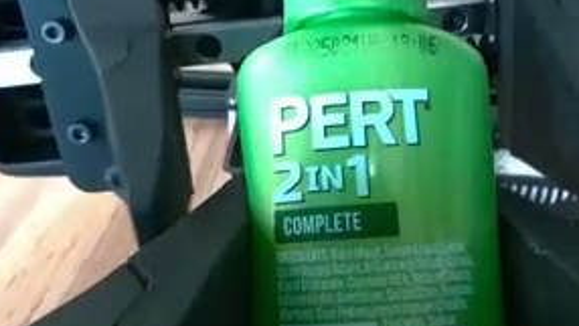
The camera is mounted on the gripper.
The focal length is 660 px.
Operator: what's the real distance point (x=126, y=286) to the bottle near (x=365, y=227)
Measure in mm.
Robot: The estimated distance from the bottle near (x=365, y=227) to point (x=126, y=286) is 33 millimeters.
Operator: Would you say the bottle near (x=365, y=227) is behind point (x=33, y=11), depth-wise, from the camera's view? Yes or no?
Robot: No
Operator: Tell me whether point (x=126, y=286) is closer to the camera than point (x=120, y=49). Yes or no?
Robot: Yes
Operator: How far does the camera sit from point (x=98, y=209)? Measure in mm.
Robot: Point (x=98, y=209) is at a depth of 483 millimeters.
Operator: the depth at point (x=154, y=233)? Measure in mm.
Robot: The z-distance from the camera to point (x=154, y=233) is 99 millimeters.
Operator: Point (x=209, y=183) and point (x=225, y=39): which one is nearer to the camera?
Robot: Checking point (x=209, y=183) against point (x=225, y=39), the one with less depth is point (x=225, y=39).
